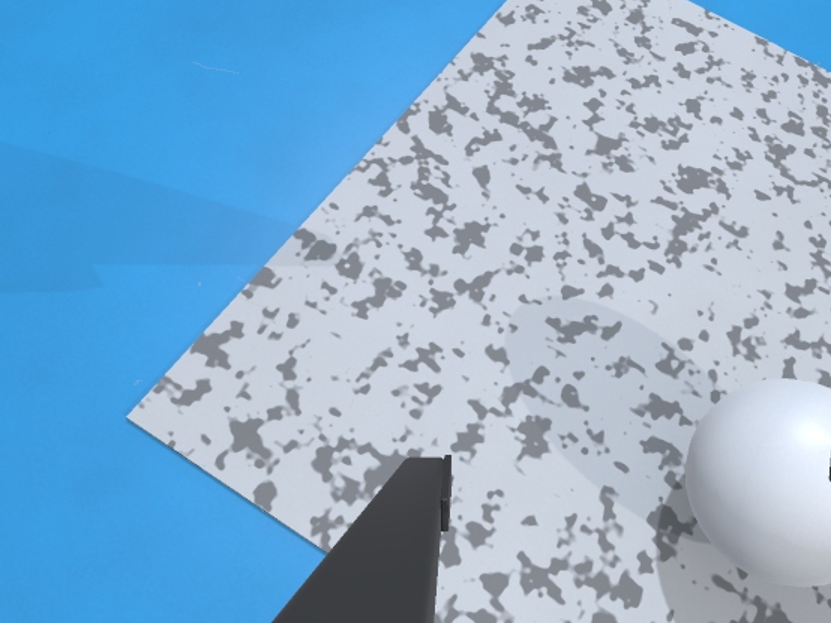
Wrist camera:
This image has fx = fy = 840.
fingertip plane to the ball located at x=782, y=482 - 28 mm
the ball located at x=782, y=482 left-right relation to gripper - right
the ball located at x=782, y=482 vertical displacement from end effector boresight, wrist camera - 17 mm down
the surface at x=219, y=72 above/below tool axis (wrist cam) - 59 mm up
